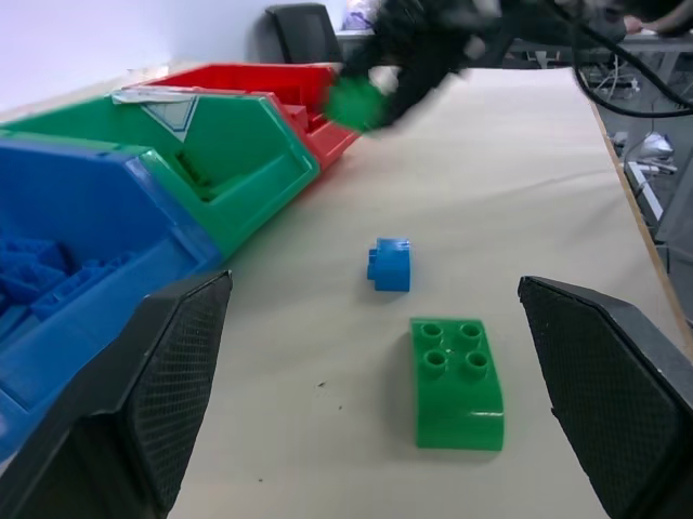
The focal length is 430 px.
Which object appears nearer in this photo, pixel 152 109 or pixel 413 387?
pixel 413 387

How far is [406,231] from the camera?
28.2 centimetres

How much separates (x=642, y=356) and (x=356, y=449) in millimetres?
116

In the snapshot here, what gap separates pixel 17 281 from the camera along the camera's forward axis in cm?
22.1

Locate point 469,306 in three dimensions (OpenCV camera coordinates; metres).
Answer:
(0.064, 0.023, 0.220)

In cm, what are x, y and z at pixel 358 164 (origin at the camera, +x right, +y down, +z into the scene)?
(1.2, -8.5, 37.5)

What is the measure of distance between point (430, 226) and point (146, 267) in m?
0.177

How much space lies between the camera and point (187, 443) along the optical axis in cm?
7.3

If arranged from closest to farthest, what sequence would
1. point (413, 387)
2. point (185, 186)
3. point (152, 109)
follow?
point (413, 387) < point (185, 186) < point (152, 109)

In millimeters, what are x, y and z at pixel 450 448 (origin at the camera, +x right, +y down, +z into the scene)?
(39, 68, 155)

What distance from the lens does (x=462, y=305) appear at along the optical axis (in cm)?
22.1

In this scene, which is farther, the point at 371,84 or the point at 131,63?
the point at 131,63

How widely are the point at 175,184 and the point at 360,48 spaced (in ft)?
0.442

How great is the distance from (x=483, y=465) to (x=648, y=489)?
3.85 inches

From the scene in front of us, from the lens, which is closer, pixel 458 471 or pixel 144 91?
pixel 458 471

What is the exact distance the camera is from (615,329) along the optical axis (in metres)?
0.069

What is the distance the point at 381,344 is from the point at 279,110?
0.609ft

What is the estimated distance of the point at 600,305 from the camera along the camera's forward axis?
74mm

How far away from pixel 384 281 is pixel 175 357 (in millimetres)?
169

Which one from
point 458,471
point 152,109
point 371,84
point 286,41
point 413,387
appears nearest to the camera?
point 458,471

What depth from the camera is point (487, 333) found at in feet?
0.667

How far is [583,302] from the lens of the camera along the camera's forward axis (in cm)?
7.8

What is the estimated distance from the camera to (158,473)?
0.209 feet
